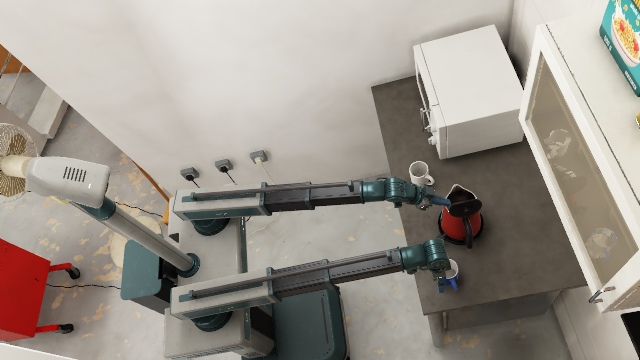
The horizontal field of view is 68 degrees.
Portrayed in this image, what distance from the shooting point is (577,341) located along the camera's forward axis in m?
2.279

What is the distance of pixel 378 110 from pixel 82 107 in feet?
4.695

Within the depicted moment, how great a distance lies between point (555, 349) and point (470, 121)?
1.396 meters

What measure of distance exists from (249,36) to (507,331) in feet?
6.572

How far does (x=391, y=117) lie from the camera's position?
90.50 inches

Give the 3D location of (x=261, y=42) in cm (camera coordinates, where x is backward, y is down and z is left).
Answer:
(-208.4, -60.1, 25.6)

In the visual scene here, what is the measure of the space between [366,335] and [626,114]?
6.833ft

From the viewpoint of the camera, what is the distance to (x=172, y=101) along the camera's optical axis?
2.338m

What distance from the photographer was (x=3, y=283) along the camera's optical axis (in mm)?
2925

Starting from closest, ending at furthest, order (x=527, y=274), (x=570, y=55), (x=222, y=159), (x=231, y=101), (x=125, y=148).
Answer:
(x=570, y=55)
(x=527, y=274)
(x=231, y=101)
(x=125, y=148)
(x=222, y=159)

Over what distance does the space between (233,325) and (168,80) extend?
1226mm

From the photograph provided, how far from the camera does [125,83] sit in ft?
7.204

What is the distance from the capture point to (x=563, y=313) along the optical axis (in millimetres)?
2401

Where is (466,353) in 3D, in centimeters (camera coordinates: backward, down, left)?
(-255.6, 93.0, -78.5)

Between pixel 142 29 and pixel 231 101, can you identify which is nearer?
pixel 142 29

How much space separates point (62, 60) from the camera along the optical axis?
2.035 metres

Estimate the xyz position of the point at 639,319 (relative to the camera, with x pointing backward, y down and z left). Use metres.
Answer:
(-1.130, 0.331, -0.757)

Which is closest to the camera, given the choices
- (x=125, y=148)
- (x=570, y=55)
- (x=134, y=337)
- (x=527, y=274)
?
(x=570, y=55)

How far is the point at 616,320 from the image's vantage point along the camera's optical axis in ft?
5.758

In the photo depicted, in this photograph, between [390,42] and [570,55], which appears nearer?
[570,55]

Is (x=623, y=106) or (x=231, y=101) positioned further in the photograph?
(x=231, y=101)

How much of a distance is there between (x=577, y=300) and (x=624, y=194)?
1500 mm

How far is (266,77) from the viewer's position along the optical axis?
7.460 feet
